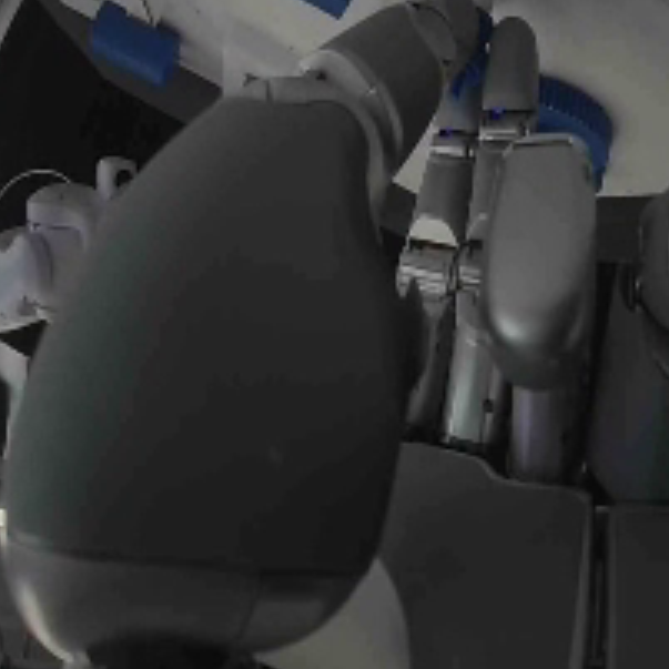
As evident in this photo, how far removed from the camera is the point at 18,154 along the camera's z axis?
1.219 metres

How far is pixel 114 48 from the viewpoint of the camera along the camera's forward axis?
24.4 centimetres

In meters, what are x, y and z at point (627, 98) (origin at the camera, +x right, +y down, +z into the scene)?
(0.103, -0.060, 0.125)

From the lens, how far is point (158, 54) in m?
0.253

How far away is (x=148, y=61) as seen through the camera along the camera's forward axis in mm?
253

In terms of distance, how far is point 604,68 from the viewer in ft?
0.385

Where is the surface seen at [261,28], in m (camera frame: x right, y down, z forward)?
(-0.038, -0.121, 0.200)

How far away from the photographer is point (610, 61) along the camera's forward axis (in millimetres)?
113

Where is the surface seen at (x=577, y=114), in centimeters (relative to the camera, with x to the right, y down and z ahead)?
(8.7, -5.8, 13.5)

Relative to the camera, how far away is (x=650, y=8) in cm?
8.5

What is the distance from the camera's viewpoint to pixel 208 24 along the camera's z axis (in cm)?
22.6

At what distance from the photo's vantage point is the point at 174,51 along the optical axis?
26.4cm
